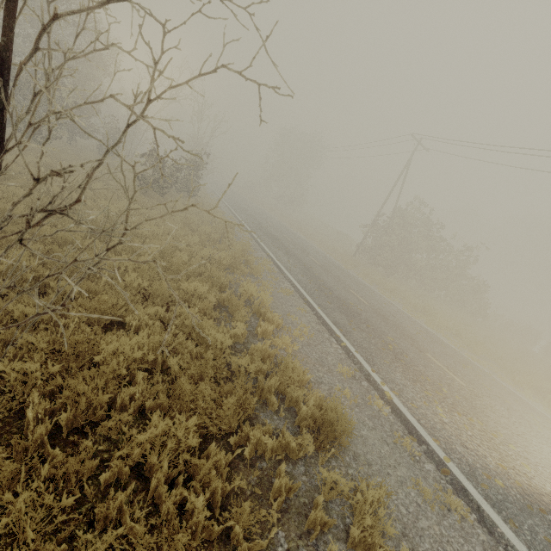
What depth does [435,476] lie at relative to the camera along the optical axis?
15.5ft

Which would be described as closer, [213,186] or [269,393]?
[269,393]

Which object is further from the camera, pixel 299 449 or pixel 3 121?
pixel 299 449

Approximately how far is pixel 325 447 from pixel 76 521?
3.24m

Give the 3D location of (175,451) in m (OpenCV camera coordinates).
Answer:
(-1.29, 2.26, 3.54)

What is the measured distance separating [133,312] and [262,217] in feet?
76.9

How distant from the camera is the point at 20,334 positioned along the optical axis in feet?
12.5

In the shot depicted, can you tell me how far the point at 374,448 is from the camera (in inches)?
189

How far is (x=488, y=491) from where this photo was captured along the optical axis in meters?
4.70

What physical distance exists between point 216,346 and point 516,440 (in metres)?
7.36

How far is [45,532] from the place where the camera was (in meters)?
2.47

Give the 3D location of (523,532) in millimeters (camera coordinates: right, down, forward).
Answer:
(3752, 3895, 4176)

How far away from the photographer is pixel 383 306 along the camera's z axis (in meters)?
13.7

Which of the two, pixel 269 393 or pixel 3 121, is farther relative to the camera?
pixel 269 393

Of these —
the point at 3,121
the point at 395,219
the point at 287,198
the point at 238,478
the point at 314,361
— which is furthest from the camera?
the point at 287,198

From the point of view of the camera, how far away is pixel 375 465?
446 centimetres

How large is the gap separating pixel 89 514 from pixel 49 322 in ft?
10.0

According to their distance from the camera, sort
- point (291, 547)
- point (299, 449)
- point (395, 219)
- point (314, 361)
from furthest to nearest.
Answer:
point (395, 219) > point (314, 361) > point (299, 449) > point (291, 547)

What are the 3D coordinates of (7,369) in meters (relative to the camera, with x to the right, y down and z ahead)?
(-3.03, 1.07, 3.12)

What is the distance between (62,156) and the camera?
15.8m

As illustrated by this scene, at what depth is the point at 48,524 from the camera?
2297 mm

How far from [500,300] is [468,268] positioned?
2764 cm
